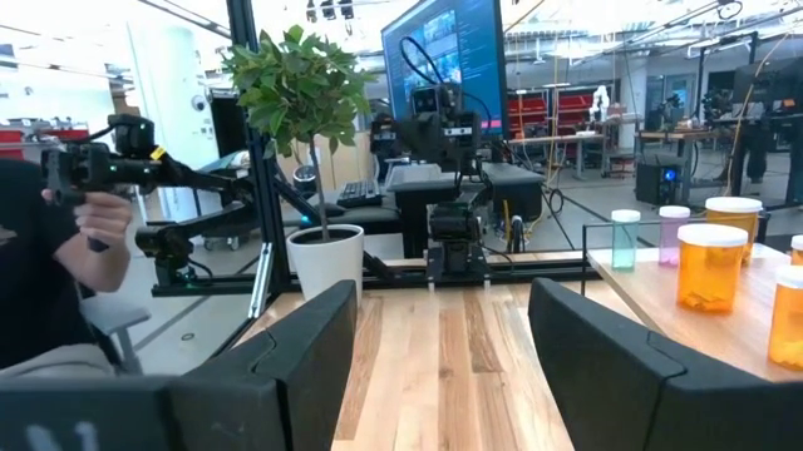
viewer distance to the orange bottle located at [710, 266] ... 316 millimeters
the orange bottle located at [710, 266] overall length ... 72 millimeters
